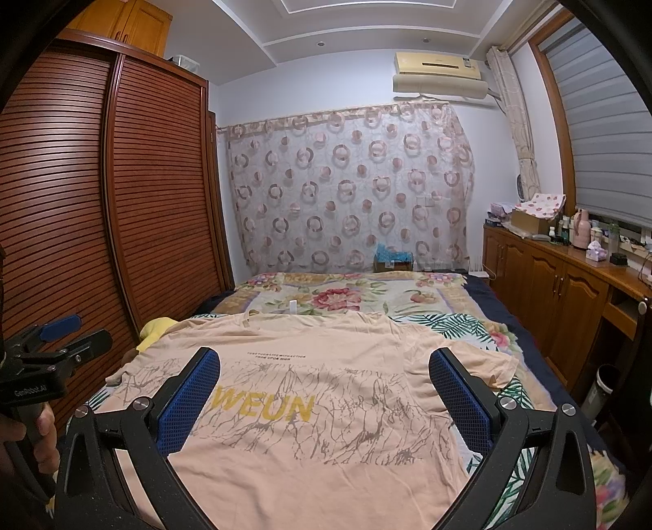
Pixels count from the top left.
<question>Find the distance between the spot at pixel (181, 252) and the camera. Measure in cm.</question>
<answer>~110.3 centimeters</answer>
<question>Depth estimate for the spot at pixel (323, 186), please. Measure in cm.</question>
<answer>~207.2 centimeters</answer>
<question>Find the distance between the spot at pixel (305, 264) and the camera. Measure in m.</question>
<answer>~2.318 meters</answer>
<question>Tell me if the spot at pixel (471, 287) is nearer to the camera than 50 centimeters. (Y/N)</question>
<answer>N</answer>
